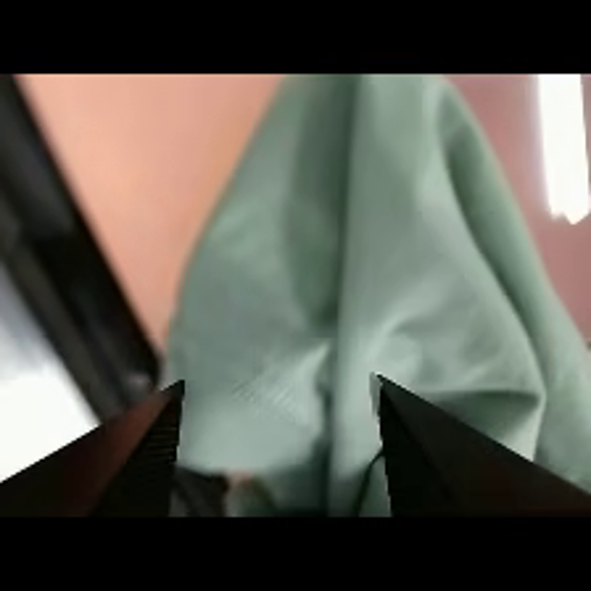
The depth of the spot at <455, 130> is 24 centimetres.
The distance between the lens and the spot at <114, 368> is 21 centimetres.
The distance from the camera to the spot at <204, 156> is 20 centimetres.
Comparing how far the spot at <325, 114> and the spot at <19, 215> are from the camera, the nearer is the spot at <19, 215>.
As the crow flies, the spot at <19, 215> to the spot at <114, 368> is 6 centimetres.
From where the picture was taken, the spot at <112, 146> is about 19 centimetres away.
The camera's distance to the spot at <172, 265> comes out to 21 centimetres.
